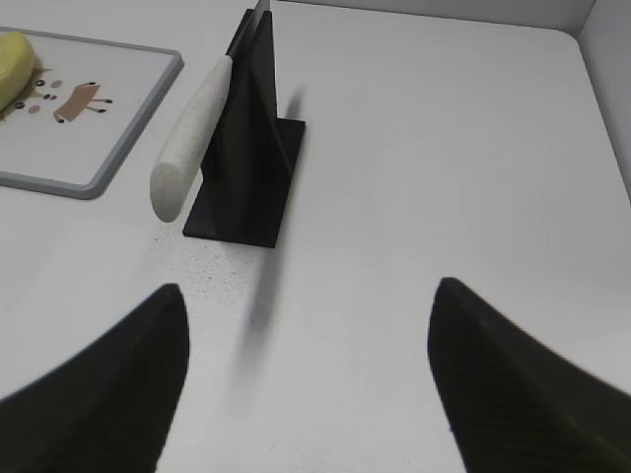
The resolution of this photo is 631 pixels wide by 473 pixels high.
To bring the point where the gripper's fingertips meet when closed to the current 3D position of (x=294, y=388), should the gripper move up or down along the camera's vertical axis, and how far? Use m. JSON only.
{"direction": "down", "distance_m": 0.090}

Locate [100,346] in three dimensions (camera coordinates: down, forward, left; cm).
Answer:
(2.3, 8.8, 3.9)

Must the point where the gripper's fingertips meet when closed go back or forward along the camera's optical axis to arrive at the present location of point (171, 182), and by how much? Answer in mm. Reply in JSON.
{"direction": "forward", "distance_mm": 126}

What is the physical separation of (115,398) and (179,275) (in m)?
0.31

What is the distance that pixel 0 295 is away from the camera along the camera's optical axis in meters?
0.37

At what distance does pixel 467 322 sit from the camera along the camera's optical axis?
9.7 cm

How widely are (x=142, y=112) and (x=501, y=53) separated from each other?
413mm

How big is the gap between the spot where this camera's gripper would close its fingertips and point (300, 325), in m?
0.24

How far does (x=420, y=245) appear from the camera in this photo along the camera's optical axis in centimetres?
40.4

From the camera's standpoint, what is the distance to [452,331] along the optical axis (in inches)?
4.17

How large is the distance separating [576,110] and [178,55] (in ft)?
1.43

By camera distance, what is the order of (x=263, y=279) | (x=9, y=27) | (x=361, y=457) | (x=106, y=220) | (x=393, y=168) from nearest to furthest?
1. (x=361, y=457)
2. (x=263, y=279)
3. (x=106, y=220)
4. (x=393, y=168)
5. (x=9, y=27)

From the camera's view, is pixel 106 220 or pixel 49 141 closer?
pixel 106 220

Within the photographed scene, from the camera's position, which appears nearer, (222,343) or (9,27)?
(222,343)

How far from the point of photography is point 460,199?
17.16 inches

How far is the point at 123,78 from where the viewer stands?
0.52 meters

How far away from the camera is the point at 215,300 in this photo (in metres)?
0.37

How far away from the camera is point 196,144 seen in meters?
0.27

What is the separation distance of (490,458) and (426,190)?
366mm

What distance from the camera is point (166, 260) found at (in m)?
0.39

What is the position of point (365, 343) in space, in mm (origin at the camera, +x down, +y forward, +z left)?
(90, 350, -34)

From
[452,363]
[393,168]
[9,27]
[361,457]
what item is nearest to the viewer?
[452,363]

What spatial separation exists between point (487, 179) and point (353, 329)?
0.660 ft

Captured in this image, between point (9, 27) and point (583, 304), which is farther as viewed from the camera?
point (9, 27)

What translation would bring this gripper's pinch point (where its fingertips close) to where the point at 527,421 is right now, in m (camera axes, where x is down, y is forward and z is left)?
(0.005, -0.047, -0.033)

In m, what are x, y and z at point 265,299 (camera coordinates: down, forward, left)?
(0.062, 0.370, 0.040)

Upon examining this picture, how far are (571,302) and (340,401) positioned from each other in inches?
7.70
